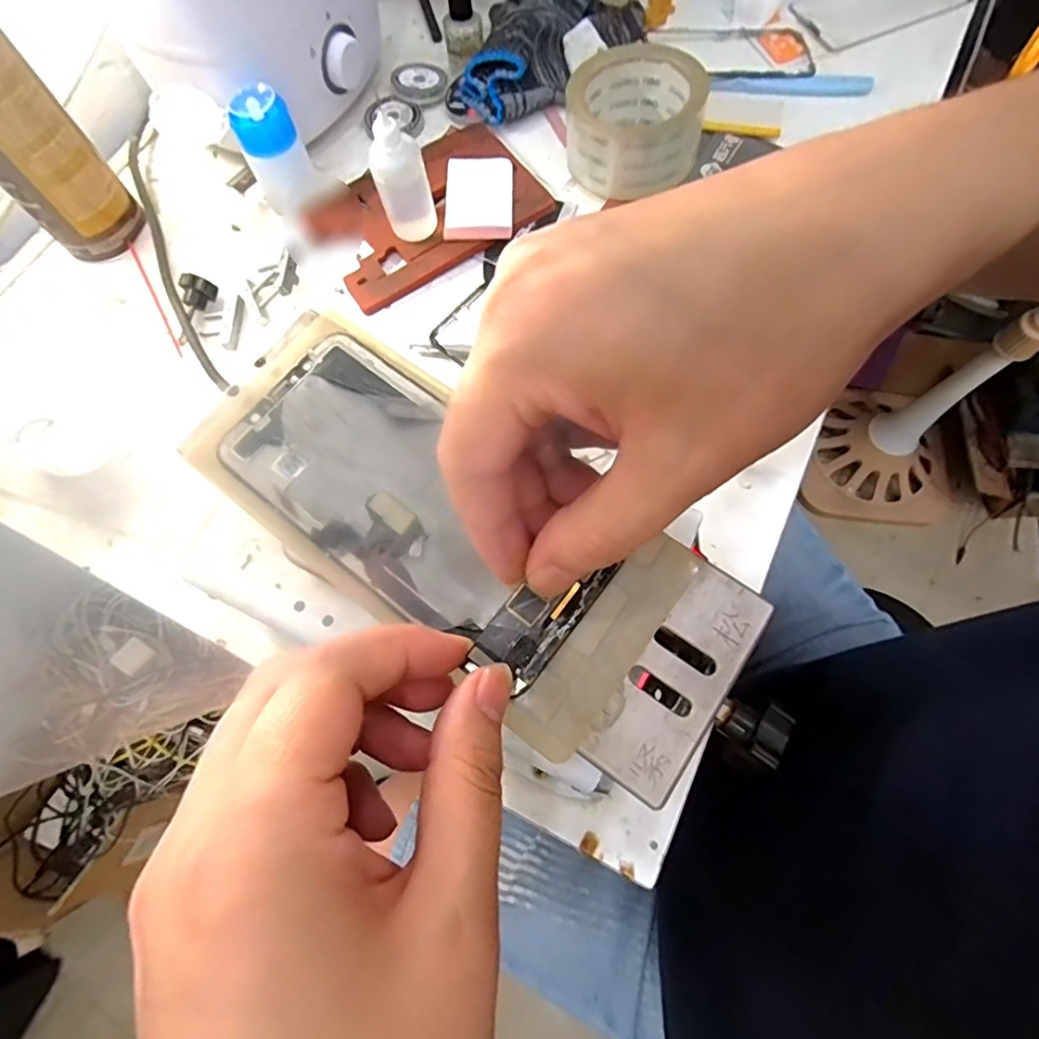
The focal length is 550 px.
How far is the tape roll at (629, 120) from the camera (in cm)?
41.1
